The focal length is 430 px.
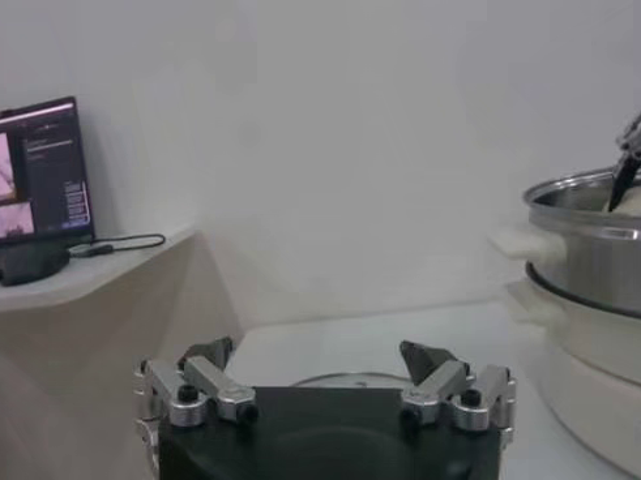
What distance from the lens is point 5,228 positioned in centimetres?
75.5

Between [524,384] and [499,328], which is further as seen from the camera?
[499,328]

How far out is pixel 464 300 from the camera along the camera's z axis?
73.5 centimetres

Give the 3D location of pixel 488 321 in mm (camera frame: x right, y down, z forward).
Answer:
(255, 124, 662)

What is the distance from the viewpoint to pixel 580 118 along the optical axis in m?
0.66

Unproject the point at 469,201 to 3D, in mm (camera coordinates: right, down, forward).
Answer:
(240, -62, 704)

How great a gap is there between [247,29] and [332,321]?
0.51m

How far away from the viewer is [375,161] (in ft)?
2.32

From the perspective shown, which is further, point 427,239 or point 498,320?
point 427,239

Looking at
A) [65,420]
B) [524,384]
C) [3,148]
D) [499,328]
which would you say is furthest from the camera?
[65,420]

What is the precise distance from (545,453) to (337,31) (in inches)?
24.34

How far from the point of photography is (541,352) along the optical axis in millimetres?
556

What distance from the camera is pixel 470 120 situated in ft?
2.23

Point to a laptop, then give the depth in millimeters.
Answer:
(1, 176), 746 millimeters

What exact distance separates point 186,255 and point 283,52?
0.39 metres

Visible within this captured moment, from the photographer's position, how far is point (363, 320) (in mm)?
738

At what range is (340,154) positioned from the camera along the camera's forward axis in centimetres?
71.3

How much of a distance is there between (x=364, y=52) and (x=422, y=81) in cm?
10.1
